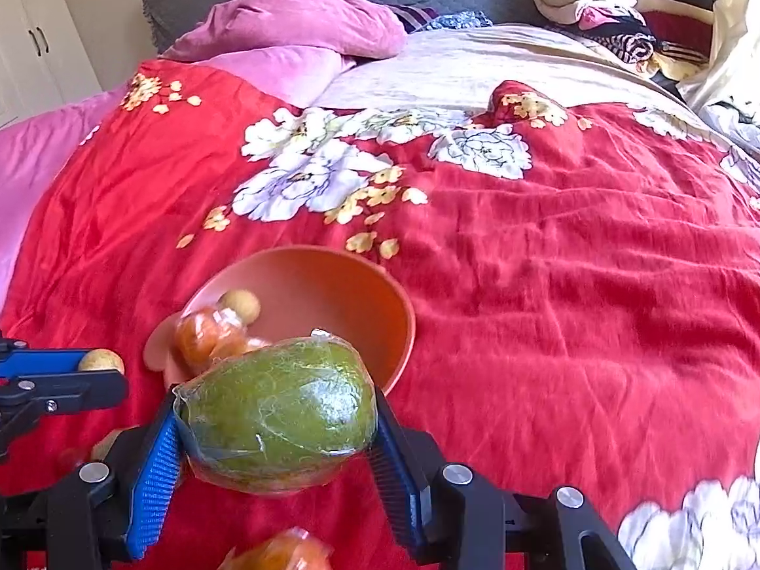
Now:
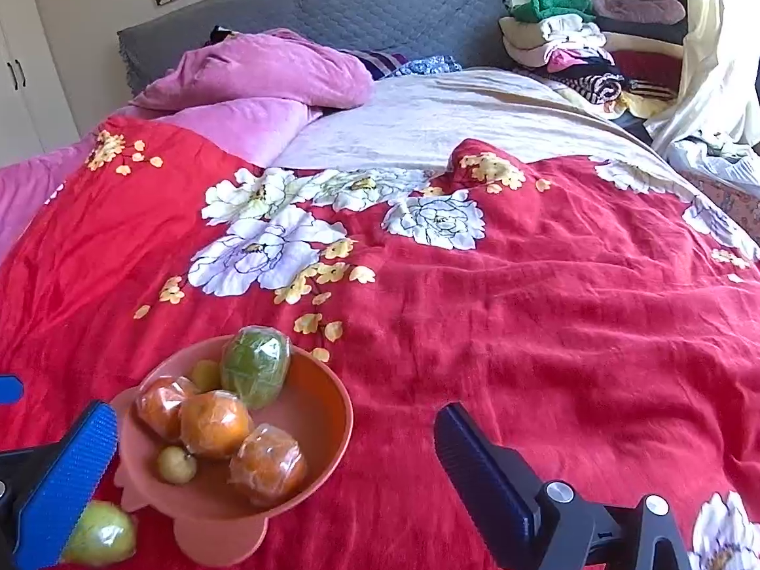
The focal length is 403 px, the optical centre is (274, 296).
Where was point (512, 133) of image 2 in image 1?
[549, 81]
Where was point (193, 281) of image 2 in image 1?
[238, 210]
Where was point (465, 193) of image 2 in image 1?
[509, 127]
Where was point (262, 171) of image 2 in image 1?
[301, 111]
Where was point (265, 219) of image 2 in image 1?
[308, 153]
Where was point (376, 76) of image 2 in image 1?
[408, 29]
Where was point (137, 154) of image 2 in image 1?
[174, 94]
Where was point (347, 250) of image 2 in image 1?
[397, 176]
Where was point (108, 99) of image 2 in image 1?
[134, 59]
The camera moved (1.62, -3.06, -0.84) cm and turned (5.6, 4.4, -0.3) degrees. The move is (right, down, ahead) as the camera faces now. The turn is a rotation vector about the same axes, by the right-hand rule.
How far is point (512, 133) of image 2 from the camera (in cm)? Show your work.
Match in image 1: (549, 81)
Lens distortion: too large to triangulate
Depth: about 60.5 cm
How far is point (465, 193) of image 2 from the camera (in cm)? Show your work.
Match in image 1: (509, 127)
Lens distortion: too large to triangulate
Depth: about 37.2 cm
